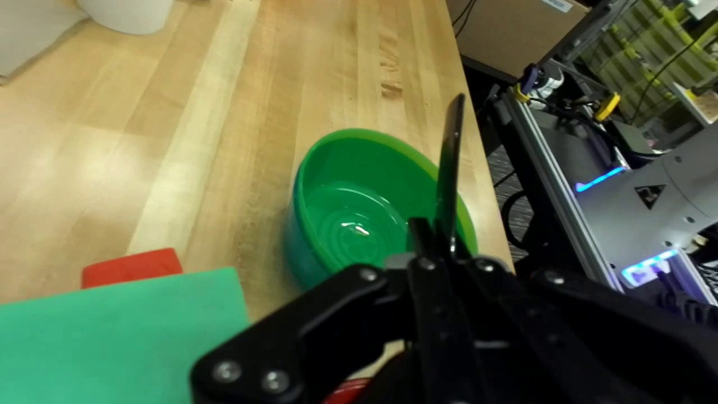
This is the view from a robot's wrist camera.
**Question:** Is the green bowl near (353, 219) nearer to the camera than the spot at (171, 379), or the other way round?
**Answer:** spot at (171, 379)

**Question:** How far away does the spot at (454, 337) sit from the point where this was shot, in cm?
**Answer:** 8.8

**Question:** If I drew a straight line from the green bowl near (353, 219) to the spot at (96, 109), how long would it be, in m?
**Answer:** 0.176

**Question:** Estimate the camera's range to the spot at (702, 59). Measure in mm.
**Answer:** 2798

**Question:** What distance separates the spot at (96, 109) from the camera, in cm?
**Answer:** 25.6

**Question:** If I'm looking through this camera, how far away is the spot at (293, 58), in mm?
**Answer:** 379

